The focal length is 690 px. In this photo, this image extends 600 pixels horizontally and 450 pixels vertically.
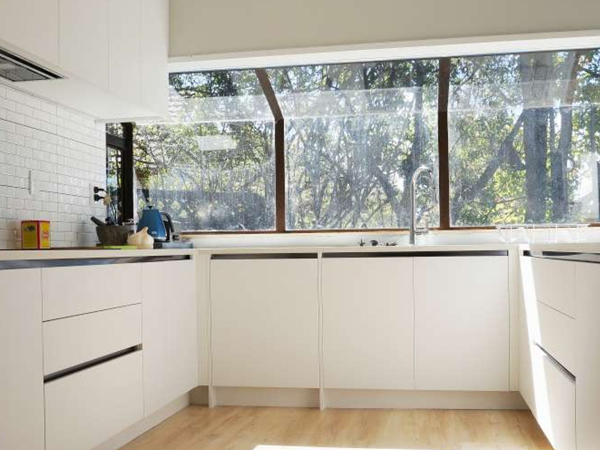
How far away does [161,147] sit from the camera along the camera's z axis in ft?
15.1

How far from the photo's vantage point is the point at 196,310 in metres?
3.93

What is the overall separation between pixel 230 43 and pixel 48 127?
4.07ft

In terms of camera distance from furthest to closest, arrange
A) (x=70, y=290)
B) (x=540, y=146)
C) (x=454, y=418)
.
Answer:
(x=540, y=146)
(x=454, y=418)
(x=70, y=290)

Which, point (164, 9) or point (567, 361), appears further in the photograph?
point (164, 9)

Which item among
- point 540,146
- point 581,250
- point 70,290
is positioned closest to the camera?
point 581,250

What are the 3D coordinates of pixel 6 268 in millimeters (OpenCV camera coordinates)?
(-940, 141, 2214)

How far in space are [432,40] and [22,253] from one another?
2.61 metres

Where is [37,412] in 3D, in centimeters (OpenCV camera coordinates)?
(-90, 64, 235)

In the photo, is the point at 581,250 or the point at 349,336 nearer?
the point at 581,250

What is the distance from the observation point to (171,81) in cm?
453

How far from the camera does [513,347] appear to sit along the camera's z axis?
3.61m

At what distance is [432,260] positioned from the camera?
12.2ft

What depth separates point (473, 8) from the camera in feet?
12.8

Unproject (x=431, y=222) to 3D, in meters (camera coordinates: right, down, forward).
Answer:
(0.83, -0.01, 4.28)

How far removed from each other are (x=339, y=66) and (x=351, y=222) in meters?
0.99

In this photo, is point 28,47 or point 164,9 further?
point 164,9

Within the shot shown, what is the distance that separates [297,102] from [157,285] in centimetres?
165

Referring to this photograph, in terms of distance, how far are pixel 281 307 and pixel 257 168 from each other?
1114mm

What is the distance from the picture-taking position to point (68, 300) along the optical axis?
258 centimetres

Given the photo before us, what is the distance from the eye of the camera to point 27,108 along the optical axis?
3.32 meters

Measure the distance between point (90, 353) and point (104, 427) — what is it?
1.09 ft

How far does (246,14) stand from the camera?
416 centimetres
